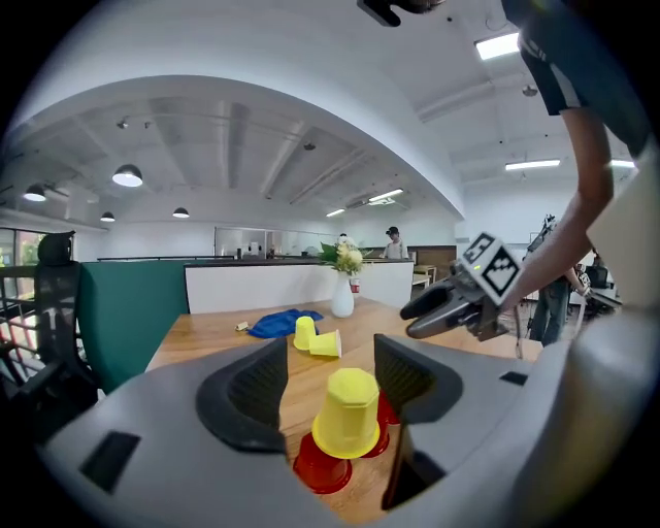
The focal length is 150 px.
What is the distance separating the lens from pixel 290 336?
0.470 m

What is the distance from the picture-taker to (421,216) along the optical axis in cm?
424.4

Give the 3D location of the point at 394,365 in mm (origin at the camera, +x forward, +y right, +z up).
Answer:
(66, 32, -51)

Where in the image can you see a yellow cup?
(349, 413)

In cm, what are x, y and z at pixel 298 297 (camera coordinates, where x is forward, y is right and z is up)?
(81.3, -17.1, -18.6)

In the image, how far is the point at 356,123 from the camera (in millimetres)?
1035

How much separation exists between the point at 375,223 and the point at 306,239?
2.491m

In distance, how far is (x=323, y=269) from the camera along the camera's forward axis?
0.887 metres

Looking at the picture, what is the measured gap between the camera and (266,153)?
3.025m

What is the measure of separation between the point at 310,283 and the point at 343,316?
0.285 metres

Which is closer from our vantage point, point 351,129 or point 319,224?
point 351,129

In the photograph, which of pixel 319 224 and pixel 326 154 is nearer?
pixel 326 154

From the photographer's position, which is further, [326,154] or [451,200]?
[326,154]

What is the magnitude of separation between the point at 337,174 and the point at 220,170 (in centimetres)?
324.1

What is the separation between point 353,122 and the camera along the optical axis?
1015mm

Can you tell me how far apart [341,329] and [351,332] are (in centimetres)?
3.8

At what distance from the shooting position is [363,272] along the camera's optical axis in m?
1.083

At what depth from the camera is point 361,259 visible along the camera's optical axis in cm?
62.1
